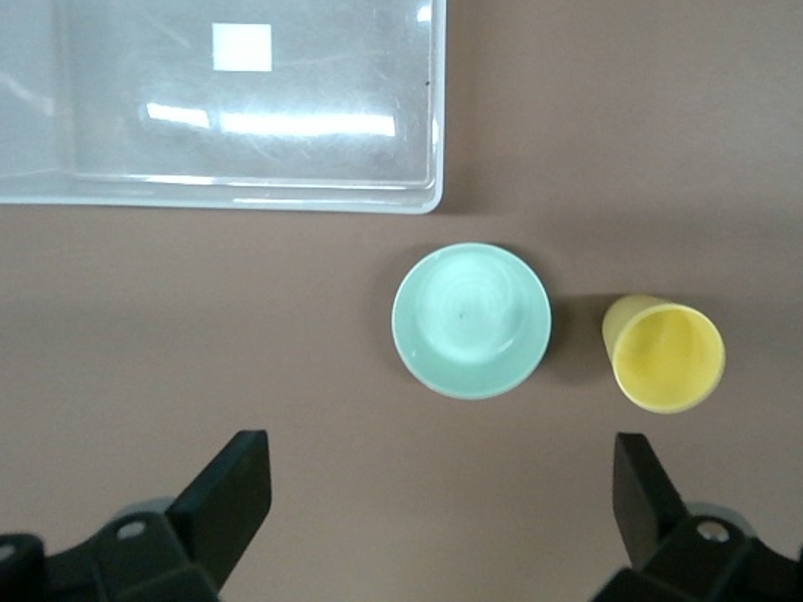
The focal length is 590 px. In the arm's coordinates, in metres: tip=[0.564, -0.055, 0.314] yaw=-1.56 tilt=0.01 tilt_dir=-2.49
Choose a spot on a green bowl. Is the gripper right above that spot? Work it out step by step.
Green bowl: at (471, 307)
Going straight down, the gripper lands at: (464, 284)
Offset right in the image ~ 0.006 m
Offset up in the image ~ -0.020 m
Image right, in the arm's axes = (cos(yaw), sin(yaw)) = (cos(-1.56), sin(-1.56)) = (0.011, -1.000)
Image up, in the arm's axes = (-sin(yaw), cos(yaw)) = (1.000, 0.011)
Move = offset right * image right + offset up * image up = 0.006 * (0.011, -1.000) + (-0.020) * (1.000, 0.011) = (-0.020, -0.006) m
Target = tip + move = (0.564, -0.055) + (-0.020, -0.006) = (0.544, -0.061) m
Length of the move = sqrt((-0.020)**2 + (-0.006)**2) = 0.021 m
Lined up (within 0.02 m)? 0.021 >= 0.02, so no
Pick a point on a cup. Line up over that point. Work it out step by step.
Cup: at (666, 351)
Going straight down, the gripper lands at: (464, 284)
Offset right in the image ~ 0.157 m
Offset up in the image ~ -0.053 m
Image right, in the arm's axes = (cos(yaw), sin(yaw)) = (cos(-1.56), sin(-1.56)) = (0.011, -1.000)
Image up, in the arm's axes = (-sin(yaw), cos(yaw)) = (1.000, 0.011)
Move = offset right * image right + offset up * image up = 0.157 * (0.011, -1.000) + (-0.053) * (1.000, 0.011) = (-0.051, -0.158) m
Target = tip + move = (0.564, -0.055) + (-0.051, -0.158) = (0.513, -0.213) m
Length of the move = sqrt((-0.051)**2 + (-0.158)**2) = 0.166 m
Lined up already (within 0.02 m)? 0.166 >= 0.02, so no
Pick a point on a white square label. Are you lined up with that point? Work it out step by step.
White square label: at (239, 46)
Going straight down, the gripper lands at: (464, 284)
Offset right in the image ~ -0.171 m
Offset up in the image ~ 0.194 m
Image right, in the arm's axes = (cos(yaw), sin(yaw)) = (cos(-1.56), sin(-1.56)) = (0.011, -1.000)
Image up, in the arm's axes = (-sin(yaw), cos(yaw)) = (1.000, 0.011)
Move = offset right * image right + offset up * image up = -0.171 * (0.011, -1.000) + 0.194 * (1.000, 0.011) = (0.192, 0.173) m
Target = tip + move = (0.564, -0.055) + (0.192, 0.173) = (0.756, 0.118) m
Length of the move = sqrt(0.192**2 + 0.173**2) = 0.258 m
Lined up (within 0.02 m)? 0.258 >= 0.02, so no
